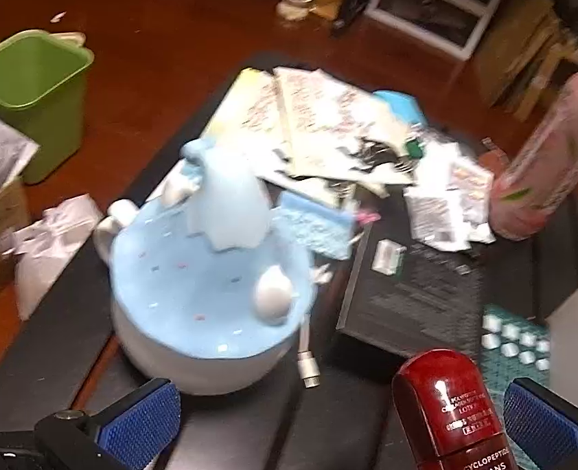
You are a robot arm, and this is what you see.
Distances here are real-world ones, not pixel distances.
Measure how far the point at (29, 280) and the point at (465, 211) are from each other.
64.2 centimeters
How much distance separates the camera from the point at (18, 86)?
97.7 centimeters
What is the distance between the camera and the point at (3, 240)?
75.3 centimeters
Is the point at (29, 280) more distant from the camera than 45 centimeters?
yes
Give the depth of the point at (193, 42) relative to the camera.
146.5 centimeters
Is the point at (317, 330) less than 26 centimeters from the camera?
no
